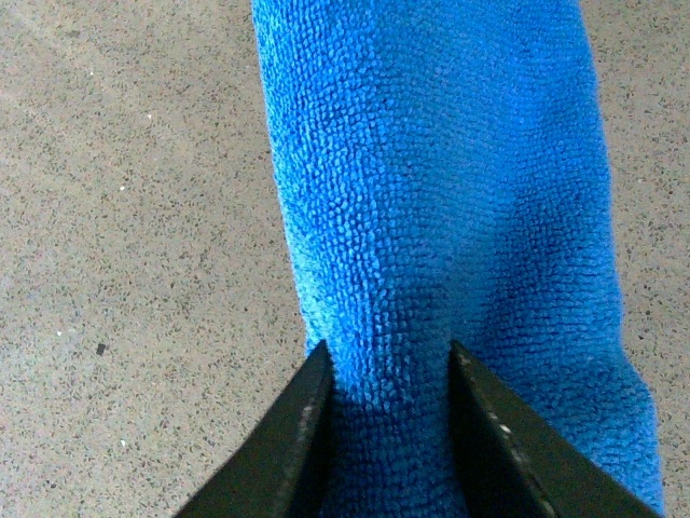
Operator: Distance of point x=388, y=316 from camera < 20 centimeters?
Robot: yes
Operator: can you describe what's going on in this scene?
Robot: a blue, fuzzy cloth lies in a long strip across a speckled grey-brown surface. two dark gripper fingers reach in from the bottom edge, one on either side of a raised fold in the cloth.
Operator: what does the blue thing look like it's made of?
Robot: terry cloth or microfiber
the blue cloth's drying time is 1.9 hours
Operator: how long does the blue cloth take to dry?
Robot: 1.9 hours
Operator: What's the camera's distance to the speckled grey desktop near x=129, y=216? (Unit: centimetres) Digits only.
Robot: 30.2
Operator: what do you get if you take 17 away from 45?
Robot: 28
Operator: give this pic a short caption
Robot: gripper over a folded blue cloth
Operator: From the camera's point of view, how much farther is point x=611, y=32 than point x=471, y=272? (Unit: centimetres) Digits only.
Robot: 16.0
